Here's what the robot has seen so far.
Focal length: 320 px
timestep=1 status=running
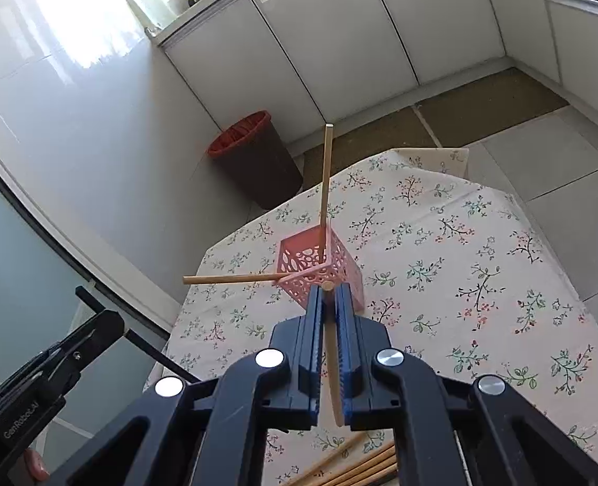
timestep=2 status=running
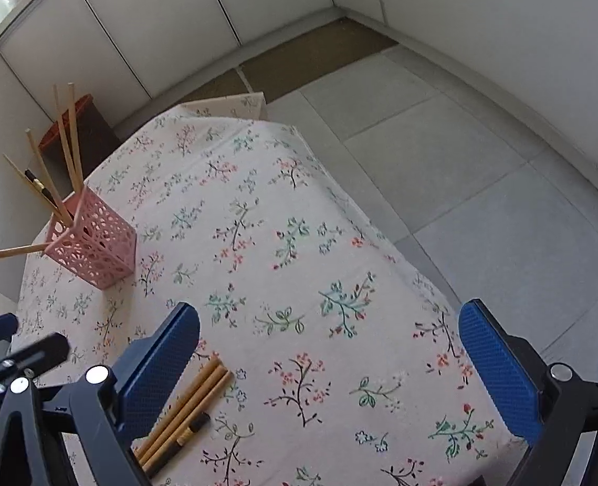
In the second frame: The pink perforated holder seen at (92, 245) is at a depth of 30.3 centimeters.
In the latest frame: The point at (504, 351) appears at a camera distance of 7.5 centimeters.
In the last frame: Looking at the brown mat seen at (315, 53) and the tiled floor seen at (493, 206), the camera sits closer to the tiled floor.
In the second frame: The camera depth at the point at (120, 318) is 32.7 centimeters.
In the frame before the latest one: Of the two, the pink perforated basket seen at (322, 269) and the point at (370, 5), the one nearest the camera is the pink perforated basket seen at (322, 269).
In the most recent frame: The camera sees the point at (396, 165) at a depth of 62.8 centimeters.
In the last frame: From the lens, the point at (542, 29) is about 31.7 centimeters away.
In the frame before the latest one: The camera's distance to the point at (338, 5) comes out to 88.2 centimeters.
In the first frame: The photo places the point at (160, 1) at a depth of 103.2 centimeters.
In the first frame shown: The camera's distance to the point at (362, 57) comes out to 102.2 centimeters.
